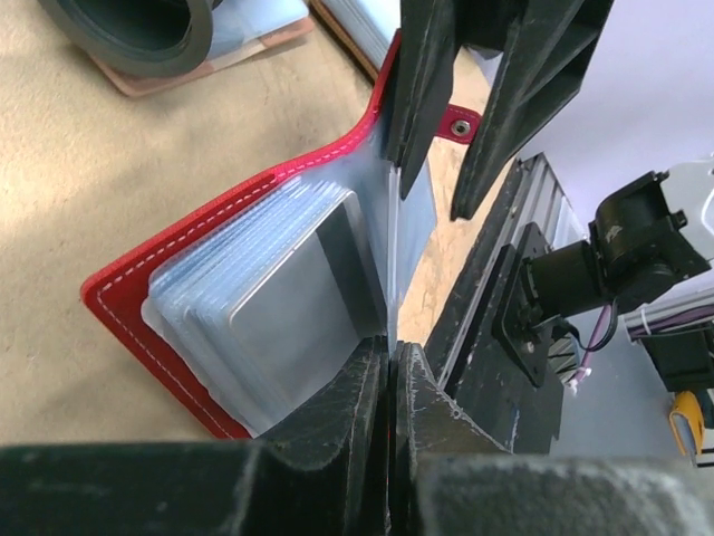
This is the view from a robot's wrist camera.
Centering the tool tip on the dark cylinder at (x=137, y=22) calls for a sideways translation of 9.3 cm to the left.
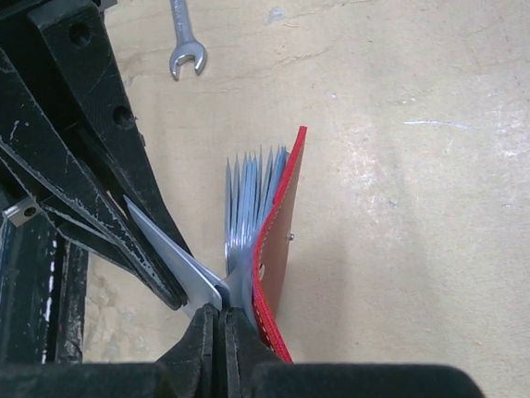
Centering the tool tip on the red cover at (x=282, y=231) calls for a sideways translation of 2.6 cm to the right.
